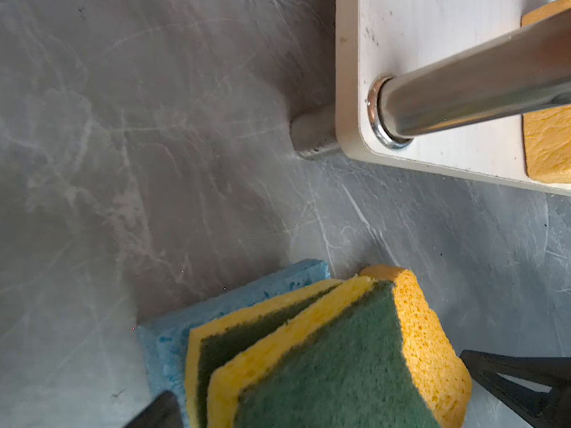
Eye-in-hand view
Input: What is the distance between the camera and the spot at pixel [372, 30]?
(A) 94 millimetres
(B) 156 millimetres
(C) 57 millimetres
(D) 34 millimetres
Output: (B)
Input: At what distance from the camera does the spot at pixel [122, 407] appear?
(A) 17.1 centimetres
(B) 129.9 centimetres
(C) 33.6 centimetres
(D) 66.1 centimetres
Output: (A)
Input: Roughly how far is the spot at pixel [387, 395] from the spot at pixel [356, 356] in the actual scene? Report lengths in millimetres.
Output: 22 millimetres.
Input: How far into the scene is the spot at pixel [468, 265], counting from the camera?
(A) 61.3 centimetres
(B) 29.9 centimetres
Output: (B)
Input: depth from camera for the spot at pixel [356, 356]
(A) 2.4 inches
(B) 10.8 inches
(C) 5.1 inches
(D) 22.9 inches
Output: (C)
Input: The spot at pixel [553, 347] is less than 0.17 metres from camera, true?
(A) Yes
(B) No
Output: (B)
